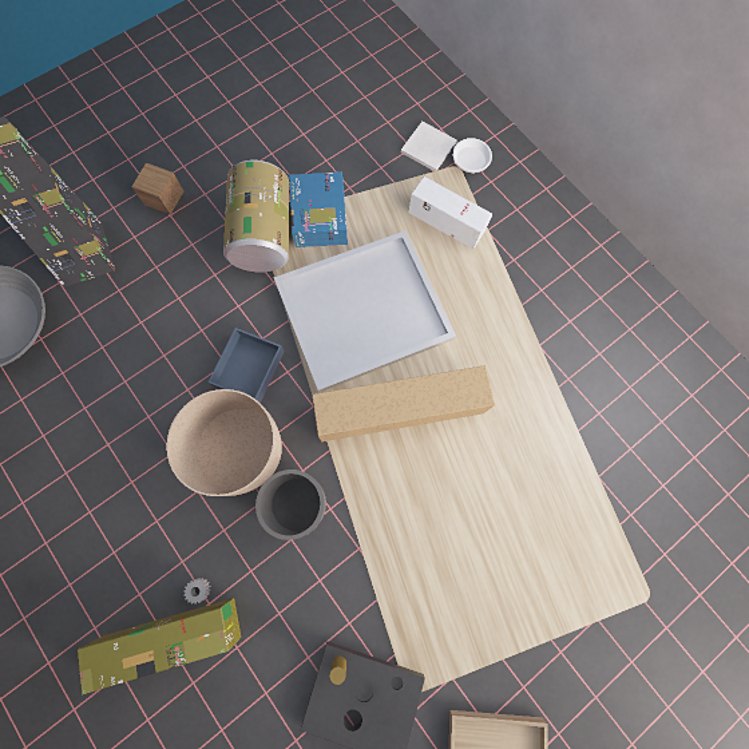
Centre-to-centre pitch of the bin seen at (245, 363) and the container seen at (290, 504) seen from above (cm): 16.7
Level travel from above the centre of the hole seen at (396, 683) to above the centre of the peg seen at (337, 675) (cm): 6.0
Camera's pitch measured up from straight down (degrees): 15
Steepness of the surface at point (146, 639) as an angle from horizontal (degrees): 0
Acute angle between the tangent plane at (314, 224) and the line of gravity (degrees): 88
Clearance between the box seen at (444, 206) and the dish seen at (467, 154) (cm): 5.9
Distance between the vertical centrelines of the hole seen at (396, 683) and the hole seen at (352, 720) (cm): 5.4
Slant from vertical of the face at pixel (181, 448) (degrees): 3
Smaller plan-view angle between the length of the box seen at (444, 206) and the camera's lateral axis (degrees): 32
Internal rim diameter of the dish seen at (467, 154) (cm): 4.8
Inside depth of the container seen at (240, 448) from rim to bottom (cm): 7.3
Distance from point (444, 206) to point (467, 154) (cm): 12.1
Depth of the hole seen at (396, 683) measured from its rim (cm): 0.4
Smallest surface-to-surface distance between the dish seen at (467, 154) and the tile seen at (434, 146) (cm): 0.7
